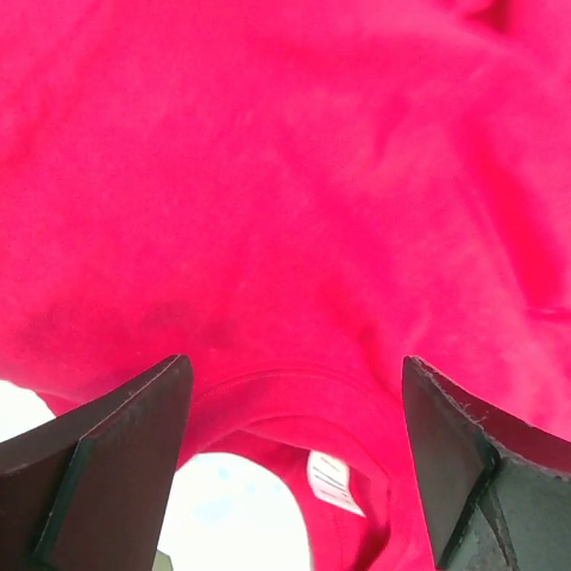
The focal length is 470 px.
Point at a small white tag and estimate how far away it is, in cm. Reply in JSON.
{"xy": [327, 472], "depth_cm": 23.7}
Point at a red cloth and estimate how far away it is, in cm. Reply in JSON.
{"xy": [297, 195], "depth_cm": 21.2}
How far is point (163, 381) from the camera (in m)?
0.120
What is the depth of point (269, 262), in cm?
21.1
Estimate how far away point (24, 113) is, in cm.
17.1
